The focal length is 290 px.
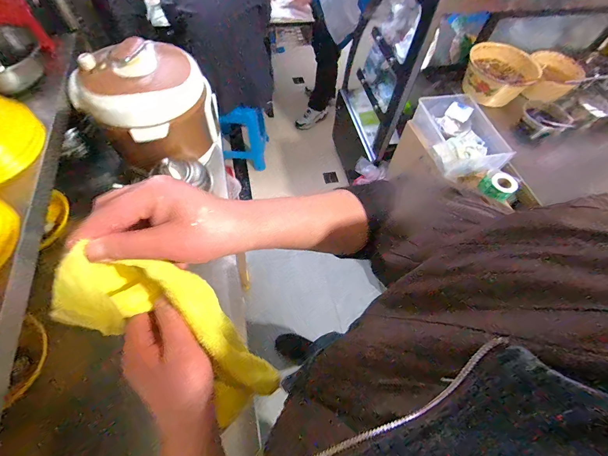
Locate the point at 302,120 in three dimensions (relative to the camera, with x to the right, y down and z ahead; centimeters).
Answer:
(-1.0, -80.8, 219.3)

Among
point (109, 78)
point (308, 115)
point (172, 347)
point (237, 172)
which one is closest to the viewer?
point (172, 347)

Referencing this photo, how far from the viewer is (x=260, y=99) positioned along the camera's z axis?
2.000 meters

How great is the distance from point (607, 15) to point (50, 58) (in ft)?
6.050

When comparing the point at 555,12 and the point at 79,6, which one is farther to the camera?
the point at 555,12

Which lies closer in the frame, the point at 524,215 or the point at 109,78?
the point at 524,215

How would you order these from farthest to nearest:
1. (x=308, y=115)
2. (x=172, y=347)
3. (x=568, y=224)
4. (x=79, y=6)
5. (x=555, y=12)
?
(x=308, y=115), (x=555, y=12), (x=79, y=6), (x=172, y=347), (x=568, y=224)

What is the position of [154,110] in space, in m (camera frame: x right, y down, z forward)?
(-0.342, -0.270, 0.667)

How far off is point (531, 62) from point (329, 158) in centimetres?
138.7

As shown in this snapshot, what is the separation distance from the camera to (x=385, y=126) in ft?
4.682

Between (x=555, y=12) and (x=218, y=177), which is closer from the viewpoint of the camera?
(x=218, y=177)

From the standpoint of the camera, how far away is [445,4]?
3.605 ft

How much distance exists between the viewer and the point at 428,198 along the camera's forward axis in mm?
1040

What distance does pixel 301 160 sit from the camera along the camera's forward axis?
2.285m

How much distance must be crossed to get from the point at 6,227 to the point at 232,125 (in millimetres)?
1630

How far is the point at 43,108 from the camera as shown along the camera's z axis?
64.2 centimetres

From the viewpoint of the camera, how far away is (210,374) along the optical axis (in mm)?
268

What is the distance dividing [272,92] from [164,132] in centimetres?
157.0

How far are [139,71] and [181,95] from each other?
0.308 ft

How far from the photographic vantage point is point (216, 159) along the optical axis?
828mm

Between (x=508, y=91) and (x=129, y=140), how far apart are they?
1.147 metres

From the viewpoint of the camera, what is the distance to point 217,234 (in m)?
0.233

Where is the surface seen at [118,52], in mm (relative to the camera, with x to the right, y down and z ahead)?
(-414, -390, 649)
